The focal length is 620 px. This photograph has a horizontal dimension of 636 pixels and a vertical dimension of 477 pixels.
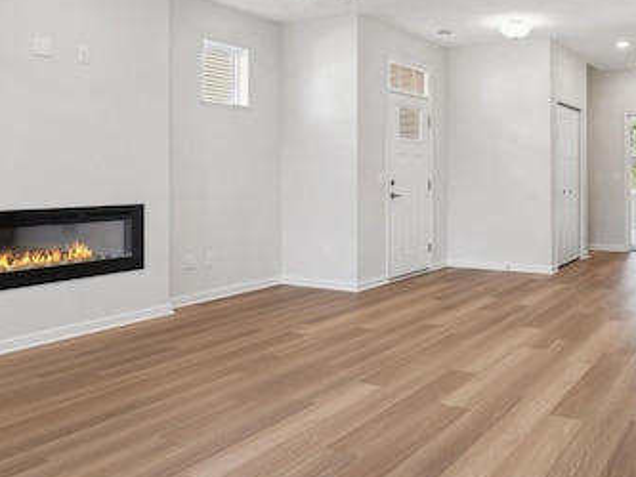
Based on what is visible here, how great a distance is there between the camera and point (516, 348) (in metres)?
4.07

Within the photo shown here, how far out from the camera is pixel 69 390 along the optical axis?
12.3ft

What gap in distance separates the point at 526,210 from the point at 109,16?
475cm

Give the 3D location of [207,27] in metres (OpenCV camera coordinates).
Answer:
(-1.00, -1.96, 5.84)

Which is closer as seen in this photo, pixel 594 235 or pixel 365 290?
pixel 365 290

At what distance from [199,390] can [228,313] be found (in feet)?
6.18

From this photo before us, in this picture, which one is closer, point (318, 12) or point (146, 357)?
point (146, 357)

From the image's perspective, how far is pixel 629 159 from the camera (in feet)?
28.3

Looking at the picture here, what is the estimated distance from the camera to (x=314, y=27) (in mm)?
6328

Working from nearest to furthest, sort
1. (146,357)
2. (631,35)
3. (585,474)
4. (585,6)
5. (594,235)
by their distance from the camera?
(585,474)
(146,357)
(585,6)
(631,35)
(594,235)

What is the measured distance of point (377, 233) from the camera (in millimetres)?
6466

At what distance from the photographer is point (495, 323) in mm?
4758

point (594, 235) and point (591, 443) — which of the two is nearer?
point (591, 443)

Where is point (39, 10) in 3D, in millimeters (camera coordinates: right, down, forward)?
(-1872, -1578, 4514)

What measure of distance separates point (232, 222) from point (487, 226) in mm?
3101

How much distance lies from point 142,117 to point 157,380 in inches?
90.1

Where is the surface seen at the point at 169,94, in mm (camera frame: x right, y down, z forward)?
(-1225, -1232, 5444)

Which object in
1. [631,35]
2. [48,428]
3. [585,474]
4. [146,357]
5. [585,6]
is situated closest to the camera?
[585,474]

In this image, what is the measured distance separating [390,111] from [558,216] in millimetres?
2515

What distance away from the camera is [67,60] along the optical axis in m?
4.69

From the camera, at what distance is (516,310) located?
204 inches

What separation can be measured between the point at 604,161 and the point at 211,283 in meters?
6.16

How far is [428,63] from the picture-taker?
282 inches
